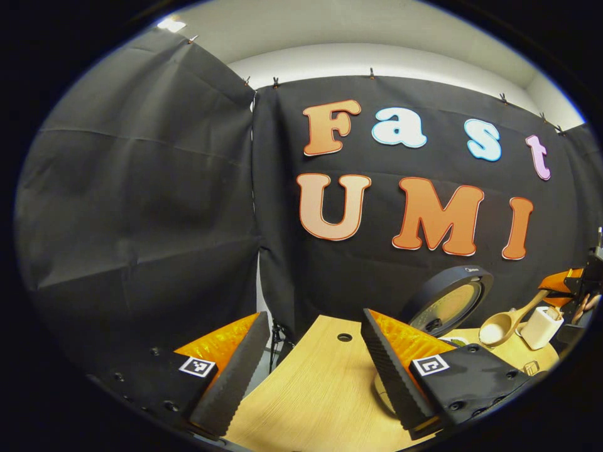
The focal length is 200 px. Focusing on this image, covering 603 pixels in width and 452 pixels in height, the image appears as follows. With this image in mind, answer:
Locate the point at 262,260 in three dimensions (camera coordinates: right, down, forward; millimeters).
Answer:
(-209, 209, 1037)

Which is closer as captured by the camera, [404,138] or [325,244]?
[404,138]

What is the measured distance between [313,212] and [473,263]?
0.752 m

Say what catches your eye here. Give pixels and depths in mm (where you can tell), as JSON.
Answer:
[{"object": "table", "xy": [311, 401]}, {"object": "cooker", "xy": [450, 300], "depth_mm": 314}, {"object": "white holder", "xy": [542, 326]}]

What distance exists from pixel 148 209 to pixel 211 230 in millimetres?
286

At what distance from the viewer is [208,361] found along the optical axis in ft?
0.222

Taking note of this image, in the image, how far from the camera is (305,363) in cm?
49.3

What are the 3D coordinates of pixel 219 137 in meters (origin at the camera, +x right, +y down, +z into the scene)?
(-0.360, -0.435, 0.747)

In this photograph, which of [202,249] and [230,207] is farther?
[230,207]

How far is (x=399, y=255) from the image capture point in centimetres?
73.9

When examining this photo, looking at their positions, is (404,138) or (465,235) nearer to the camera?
(465,235)

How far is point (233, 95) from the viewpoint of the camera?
2.628 feet

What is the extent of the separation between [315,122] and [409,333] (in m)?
1.008

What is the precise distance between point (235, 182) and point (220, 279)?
489mm

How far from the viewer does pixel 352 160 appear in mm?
801

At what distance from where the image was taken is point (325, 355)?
1.768ft

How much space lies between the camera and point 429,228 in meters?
0.667

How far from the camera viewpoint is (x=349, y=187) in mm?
815
